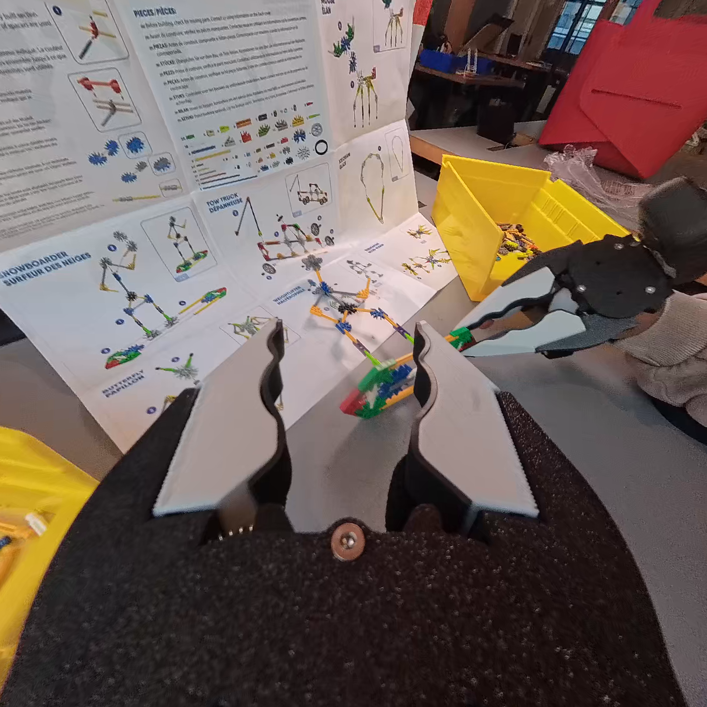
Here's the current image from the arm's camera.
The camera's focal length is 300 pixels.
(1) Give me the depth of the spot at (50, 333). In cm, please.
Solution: 26.3 centimetres.
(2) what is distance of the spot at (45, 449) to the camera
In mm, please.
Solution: 134 millimetres.
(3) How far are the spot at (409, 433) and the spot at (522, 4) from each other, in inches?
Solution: 264.8 inches.
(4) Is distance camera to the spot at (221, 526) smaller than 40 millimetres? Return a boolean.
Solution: False
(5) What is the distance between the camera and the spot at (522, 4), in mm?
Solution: 4164 millimetres.
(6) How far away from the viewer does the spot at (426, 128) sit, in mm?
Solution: 3041 millimetres.
